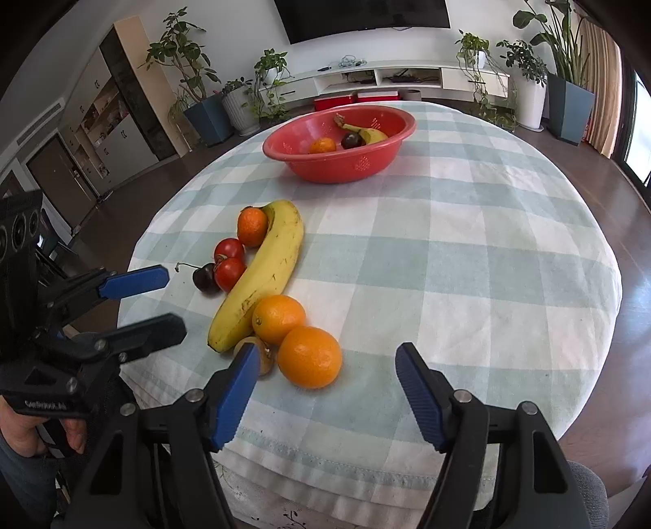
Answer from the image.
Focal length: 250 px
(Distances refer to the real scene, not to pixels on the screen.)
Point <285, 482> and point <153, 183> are 3.15 m apart.
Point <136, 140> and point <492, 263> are 3.93 m apart.
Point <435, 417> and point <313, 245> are 0.19 m apart.
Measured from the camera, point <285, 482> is 0.11 m away.
